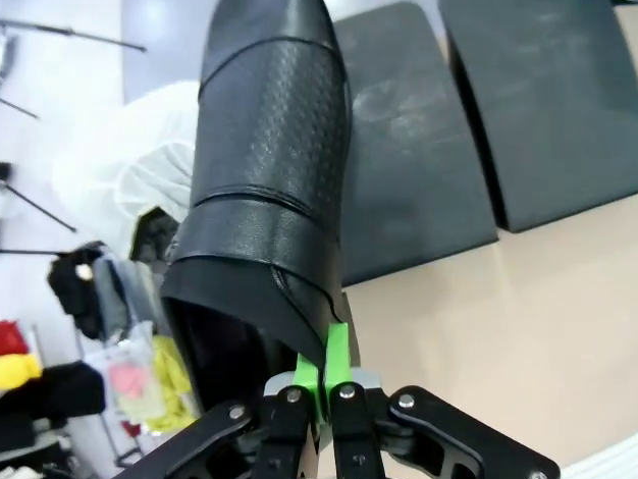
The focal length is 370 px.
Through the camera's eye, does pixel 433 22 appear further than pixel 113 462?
No

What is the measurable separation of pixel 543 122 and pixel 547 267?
0.170m

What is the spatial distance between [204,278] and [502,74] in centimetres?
32.8

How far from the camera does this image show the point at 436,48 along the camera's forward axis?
1.007ft

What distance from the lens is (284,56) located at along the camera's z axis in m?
0.142

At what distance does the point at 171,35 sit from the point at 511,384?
1.997m

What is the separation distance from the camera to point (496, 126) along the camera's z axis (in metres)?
0.313

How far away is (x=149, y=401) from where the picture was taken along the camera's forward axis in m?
1.308

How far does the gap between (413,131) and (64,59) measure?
100.58 inches

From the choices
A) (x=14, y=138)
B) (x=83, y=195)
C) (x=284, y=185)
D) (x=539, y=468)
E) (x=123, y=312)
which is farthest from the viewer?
(x=14, y=138)

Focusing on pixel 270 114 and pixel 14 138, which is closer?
pixel 270 114

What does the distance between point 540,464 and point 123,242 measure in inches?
39.45

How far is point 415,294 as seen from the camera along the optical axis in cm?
41.0

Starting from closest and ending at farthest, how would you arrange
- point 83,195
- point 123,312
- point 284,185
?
point 284,185 → point 83,195 → point 123,312

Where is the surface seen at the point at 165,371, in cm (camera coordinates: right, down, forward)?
(-60.5, 51.6, 131.0)

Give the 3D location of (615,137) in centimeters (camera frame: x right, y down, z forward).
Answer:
(30.9, -10.9, 28.8)

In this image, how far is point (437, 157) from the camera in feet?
1.077

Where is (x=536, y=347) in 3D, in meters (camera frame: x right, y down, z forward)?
(0.258, 0.126, 0.373)

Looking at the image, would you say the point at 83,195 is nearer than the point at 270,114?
No

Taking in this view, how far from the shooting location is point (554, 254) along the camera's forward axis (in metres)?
0.372

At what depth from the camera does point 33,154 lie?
1.838m

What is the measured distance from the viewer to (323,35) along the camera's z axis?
0.487 feet

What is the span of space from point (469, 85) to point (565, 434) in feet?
1.439
